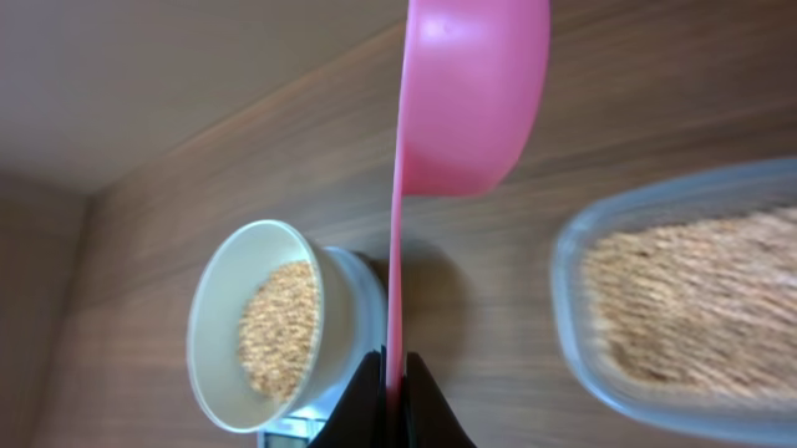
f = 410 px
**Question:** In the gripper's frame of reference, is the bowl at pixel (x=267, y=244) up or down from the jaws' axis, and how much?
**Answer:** 10.3 cm down

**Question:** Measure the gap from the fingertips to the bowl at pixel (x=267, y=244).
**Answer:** 30.7 cm

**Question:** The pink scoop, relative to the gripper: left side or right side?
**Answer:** right

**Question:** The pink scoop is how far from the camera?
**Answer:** 9.8 cm

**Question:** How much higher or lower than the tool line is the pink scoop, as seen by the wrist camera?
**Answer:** 7.1 cm up

